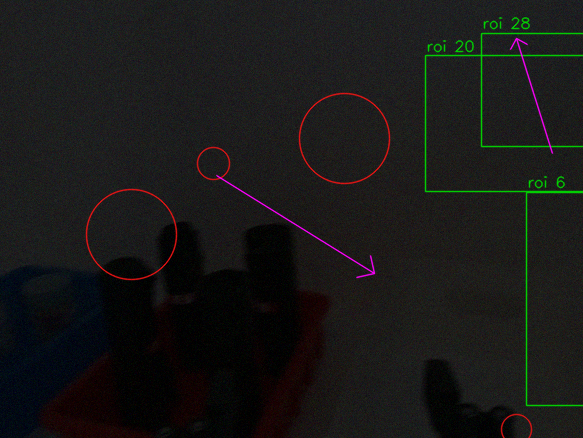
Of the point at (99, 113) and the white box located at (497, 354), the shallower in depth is the white box located at (497, 354).
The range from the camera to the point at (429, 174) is 52.2 cm.
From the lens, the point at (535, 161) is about 47.9 cm away.
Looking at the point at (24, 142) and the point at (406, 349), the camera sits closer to the point at (406, 349).
